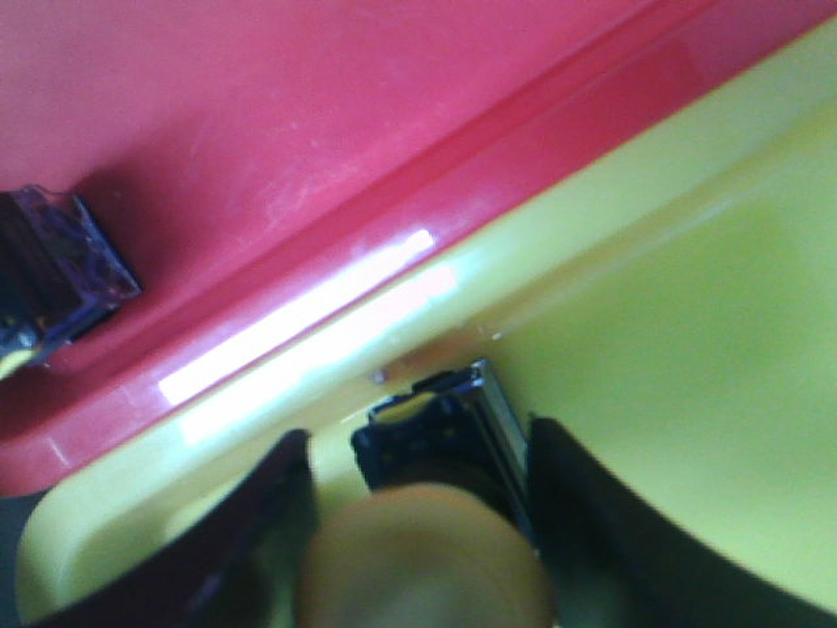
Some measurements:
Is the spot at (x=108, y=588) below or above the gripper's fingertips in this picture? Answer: below
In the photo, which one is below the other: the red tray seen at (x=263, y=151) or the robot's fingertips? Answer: the robot's fingertips
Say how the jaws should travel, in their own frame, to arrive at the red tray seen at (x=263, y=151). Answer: 3.9 centimetres left, 5.0 centimetres up, 6.3 centimetres forward
